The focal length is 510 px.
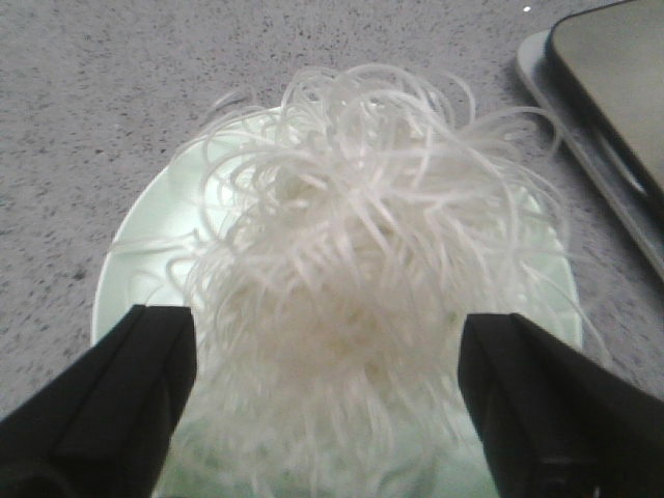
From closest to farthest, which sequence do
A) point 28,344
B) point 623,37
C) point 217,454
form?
1. point 217,454
2. point 28,344
3. point 623,37

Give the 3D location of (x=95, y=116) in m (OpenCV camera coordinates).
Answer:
(-0.122, -0.056, 0.264)

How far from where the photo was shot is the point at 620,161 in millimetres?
214

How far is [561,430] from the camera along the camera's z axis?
2.97 inches

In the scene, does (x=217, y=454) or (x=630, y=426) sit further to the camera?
(x=217, y=454)

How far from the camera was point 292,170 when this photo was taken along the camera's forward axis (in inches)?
6.42

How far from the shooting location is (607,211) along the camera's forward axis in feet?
0.769

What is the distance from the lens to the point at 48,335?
0.688ft

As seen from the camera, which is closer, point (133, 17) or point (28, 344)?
point (28, 344)

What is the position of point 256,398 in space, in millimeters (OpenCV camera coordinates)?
(-23, 53, 157)

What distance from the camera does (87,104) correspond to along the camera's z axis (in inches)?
10.53

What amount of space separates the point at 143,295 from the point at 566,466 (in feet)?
0.565

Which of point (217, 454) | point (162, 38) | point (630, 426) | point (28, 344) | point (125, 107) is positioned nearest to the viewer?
point (630, 426)

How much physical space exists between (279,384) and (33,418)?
87 millimetres

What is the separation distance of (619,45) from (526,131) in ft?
0.177

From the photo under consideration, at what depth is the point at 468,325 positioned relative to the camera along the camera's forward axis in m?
0.106

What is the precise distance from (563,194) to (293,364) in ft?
0.521

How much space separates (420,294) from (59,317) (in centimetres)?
15.4

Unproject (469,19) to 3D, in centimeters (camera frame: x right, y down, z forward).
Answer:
(7.9, -12.0, 29.7)

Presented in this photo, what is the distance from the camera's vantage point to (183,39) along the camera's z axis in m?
0.290

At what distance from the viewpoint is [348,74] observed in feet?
0.891

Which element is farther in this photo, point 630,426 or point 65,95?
point 65,95

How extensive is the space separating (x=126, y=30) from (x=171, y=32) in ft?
0.086
